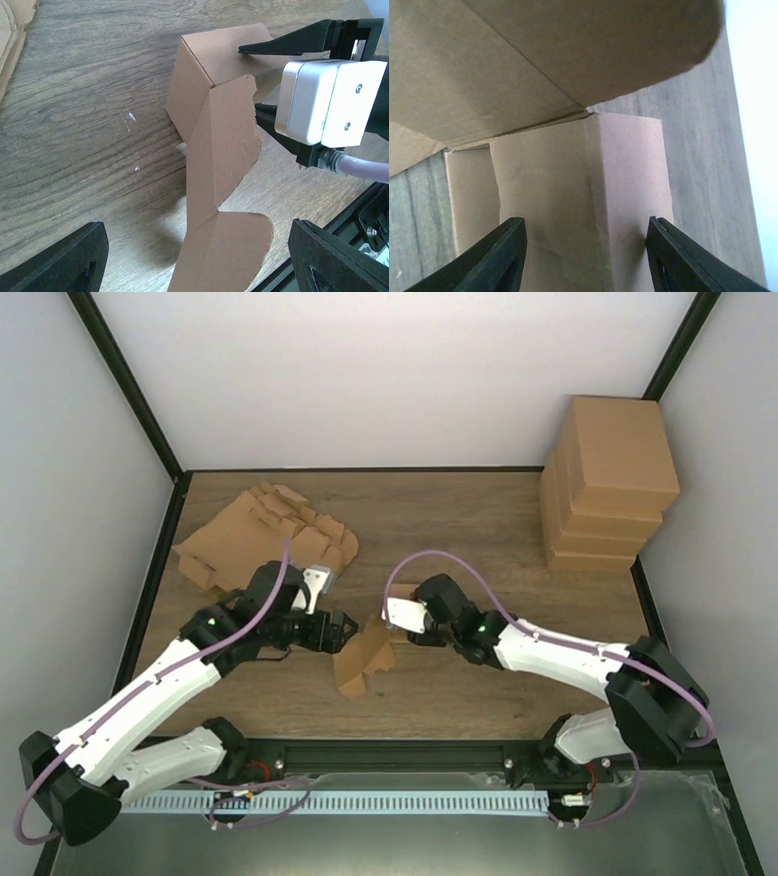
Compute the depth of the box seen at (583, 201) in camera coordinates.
7.9 centimetres.
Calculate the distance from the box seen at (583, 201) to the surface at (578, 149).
1.7 centimetres.
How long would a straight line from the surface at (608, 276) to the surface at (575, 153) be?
4.2 centimetres.
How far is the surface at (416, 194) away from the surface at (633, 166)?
13.5 centimetres.
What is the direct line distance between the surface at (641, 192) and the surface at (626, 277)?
3.2 centimetres.
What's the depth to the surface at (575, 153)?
8.0 centimetres.
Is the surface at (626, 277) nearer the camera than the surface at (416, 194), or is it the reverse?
The surface at (626, 277).
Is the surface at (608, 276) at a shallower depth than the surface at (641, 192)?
Yes.
